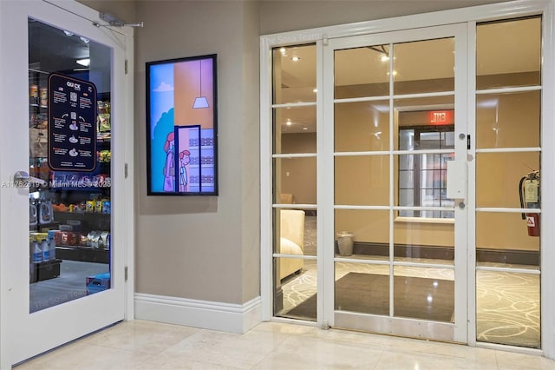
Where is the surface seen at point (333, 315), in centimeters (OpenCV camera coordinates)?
(41, 97, 328)

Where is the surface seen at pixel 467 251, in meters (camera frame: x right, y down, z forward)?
(1.25, 0.44, 2.92)

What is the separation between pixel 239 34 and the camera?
10.5 ft

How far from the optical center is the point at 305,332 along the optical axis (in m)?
3.21

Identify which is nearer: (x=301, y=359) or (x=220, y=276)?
(x=301, y=359)

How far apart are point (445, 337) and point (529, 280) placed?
65cm

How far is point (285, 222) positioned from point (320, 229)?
29 centimetres

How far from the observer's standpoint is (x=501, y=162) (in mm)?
2863

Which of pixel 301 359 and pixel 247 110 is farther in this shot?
pixel 247 110

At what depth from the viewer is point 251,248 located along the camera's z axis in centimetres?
333

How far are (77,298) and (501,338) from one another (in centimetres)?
284

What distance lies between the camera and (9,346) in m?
2.51

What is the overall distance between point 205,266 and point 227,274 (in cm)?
20

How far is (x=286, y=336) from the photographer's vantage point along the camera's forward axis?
3.11m

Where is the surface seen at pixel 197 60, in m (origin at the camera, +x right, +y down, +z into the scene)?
(-0.60, -0.92, 3.29)

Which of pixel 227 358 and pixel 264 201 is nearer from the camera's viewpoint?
pixel 227 358

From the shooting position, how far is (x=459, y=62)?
2.91m

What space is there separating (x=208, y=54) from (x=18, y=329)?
218cm

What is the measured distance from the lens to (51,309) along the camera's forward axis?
9.21 feet

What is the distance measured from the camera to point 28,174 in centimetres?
263

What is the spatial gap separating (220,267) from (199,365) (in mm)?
785
